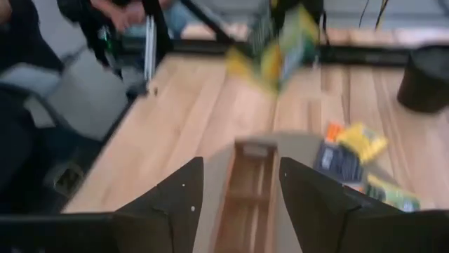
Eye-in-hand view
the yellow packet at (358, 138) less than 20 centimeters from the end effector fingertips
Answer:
No.
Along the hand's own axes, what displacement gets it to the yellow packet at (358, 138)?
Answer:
Right 23.6 centimeters, down 10.6 centimeters, forward 28.3 centimeters.
